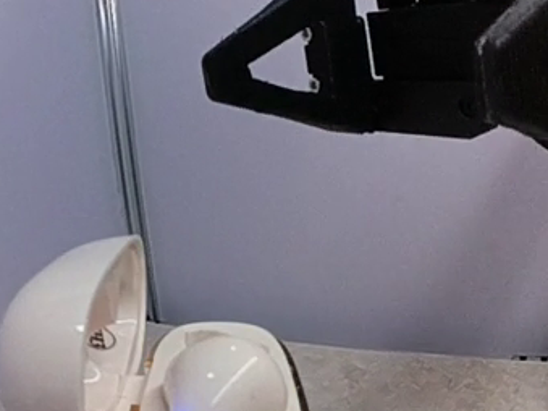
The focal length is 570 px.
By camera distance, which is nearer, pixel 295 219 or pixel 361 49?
pixel 361 49

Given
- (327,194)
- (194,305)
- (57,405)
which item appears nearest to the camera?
(57,405)

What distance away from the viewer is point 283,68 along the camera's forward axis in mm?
819

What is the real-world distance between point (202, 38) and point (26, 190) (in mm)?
360

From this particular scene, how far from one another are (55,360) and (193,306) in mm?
946

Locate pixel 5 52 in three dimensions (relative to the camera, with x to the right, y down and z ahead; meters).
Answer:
(-0.387, -0.222, 0.746)

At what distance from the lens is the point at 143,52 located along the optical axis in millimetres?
925

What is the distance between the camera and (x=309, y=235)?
862mm

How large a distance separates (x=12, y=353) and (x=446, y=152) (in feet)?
2.400

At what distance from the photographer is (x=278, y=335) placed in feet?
3.028

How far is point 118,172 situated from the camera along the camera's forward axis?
97.3 centimetres

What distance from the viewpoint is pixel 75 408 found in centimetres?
6.6

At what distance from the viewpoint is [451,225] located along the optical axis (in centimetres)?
76.1

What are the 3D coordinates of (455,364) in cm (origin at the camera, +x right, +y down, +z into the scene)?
(23.2, 20.1, 68.6)

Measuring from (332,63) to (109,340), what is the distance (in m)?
0.137

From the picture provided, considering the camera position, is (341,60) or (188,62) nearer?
(341,60)

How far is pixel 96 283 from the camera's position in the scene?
76mm

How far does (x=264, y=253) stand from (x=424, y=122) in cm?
71.7

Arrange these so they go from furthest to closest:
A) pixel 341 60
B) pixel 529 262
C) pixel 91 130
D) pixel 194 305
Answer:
1. pixel 194 305
2. pixel 91 130
3. pixel 529 262
4. pixel 341 60

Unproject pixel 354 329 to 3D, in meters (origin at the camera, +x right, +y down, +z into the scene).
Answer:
(0.126, 0.189, 0.860)

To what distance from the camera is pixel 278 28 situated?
17.9 cm

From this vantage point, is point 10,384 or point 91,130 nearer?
point 10,384

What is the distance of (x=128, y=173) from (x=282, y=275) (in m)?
0.323
